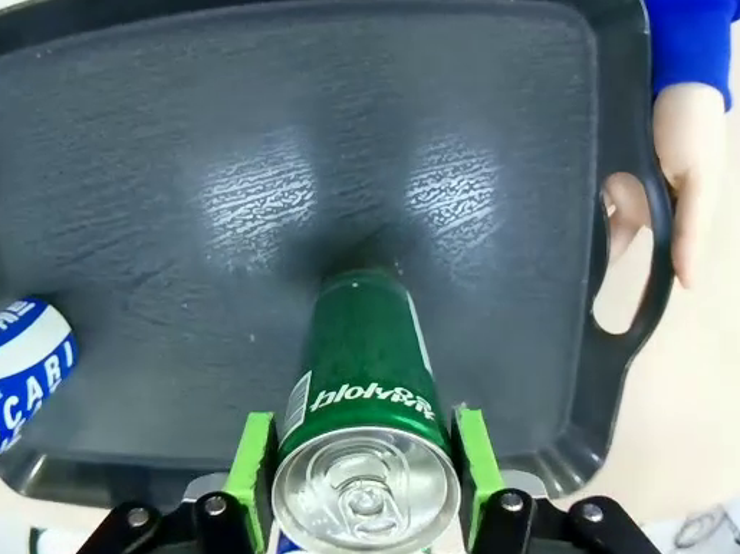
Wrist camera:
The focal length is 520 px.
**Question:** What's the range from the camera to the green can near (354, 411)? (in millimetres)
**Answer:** 121 mm.

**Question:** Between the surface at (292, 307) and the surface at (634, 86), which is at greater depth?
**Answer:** The surface at (292, 307).

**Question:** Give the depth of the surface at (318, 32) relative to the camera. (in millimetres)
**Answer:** 228 mm.

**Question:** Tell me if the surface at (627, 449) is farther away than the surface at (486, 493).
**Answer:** Yes.

